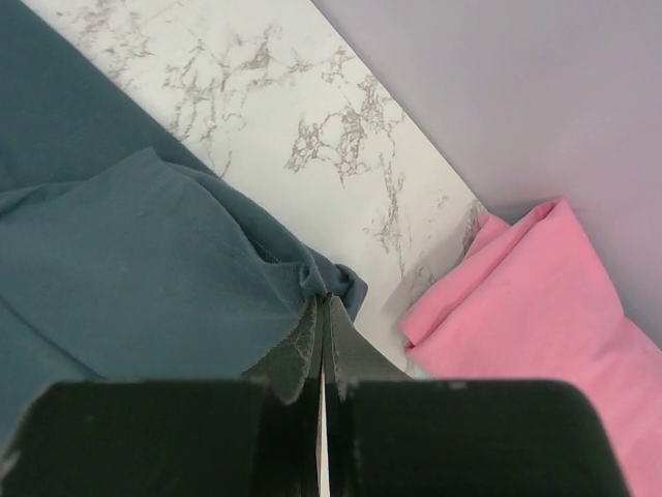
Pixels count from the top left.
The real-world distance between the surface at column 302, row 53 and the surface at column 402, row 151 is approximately 0.129 meters.
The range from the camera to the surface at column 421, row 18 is 0.322 meters.
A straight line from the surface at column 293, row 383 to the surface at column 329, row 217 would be 0.280 meters long.
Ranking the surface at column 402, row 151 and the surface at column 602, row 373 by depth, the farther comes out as the surface at column 402, row 151.
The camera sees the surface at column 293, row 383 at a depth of 0.074 meters.
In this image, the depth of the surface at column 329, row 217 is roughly 0.349 meters.
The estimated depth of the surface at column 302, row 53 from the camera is 0.358 meters.
